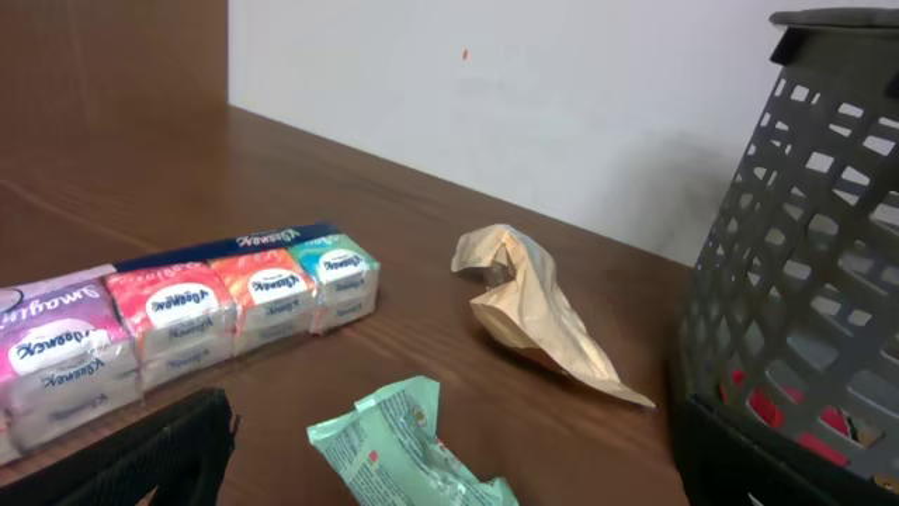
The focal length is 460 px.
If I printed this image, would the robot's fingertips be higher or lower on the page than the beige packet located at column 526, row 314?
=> lower
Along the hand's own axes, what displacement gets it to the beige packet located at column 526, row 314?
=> 5.5 centimetres right, 11.9 centimetres down and 21.7 centimetres forward
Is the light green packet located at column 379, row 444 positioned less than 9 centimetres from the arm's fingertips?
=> no
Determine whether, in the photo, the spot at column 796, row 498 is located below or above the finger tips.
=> below
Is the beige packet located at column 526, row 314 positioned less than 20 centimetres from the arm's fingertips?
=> no
